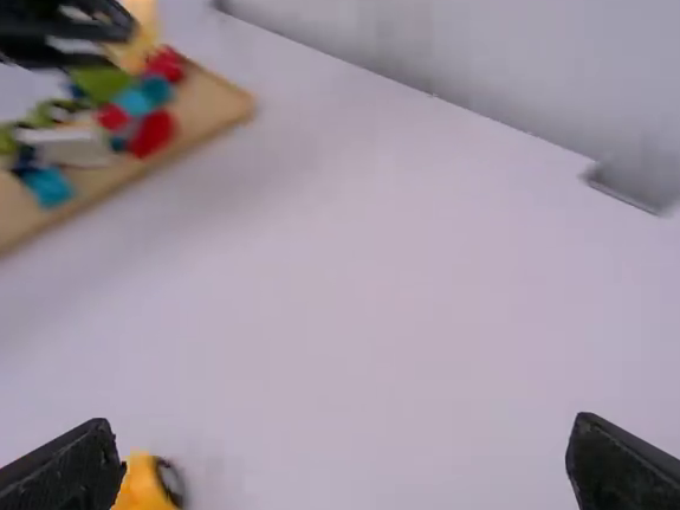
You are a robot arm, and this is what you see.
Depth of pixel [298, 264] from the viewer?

Approx. 362 mm.

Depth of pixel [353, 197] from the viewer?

Approx. 406 mm.

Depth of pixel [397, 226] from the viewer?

Approx. 370 mm.

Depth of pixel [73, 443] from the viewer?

Approx. 80 mm.

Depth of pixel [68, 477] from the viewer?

Approx. 77 mm.

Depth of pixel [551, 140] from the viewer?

Approx. 434 mm.

